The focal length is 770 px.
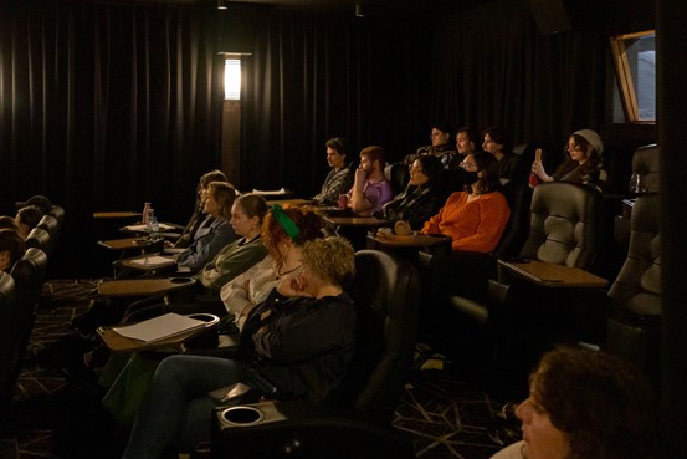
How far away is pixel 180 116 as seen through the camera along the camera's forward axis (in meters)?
8.83

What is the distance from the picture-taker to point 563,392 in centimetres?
153

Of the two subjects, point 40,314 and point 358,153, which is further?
point 358,153

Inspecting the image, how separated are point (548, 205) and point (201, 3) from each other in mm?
5350

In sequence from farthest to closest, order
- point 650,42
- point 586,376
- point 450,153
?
1. point 450,153
2. point 650,42
3. point 586,376

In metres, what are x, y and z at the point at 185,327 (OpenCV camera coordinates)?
(-0.64, 0.40, 3.09)

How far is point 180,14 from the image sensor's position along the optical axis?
28.7 feet

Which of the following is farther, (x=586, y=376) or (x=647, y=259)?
(x=647, y=259)

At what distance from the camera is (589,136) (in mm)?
6077

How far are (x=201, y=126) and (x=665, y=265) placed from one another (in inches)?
313

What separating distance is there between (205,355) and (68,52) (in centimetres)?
627

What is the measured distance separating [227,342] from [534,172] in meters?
3.74

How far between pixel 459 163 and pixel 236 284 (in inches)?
165

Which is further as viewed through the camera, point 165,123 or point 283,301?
point 165,123

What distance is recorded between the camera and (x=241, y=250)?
4.25 meters

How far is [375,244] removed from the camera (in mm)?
5874

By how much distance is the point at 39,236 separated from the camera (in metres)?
4.60

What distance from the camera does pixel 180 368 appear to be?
2847 mm

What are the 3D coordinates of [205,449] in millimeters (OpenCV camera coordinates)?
(-509, 811, 2816)

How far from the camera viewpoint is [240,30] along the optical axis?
8.46 meters

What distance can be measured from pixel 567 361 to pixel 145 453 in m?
1.72

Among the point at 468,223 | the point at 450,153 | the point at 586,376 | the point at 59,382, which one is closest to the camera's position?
the point at 586,376

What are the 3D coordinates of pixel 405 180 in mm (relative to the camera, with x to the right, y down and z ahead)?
(596, -467, 7438)
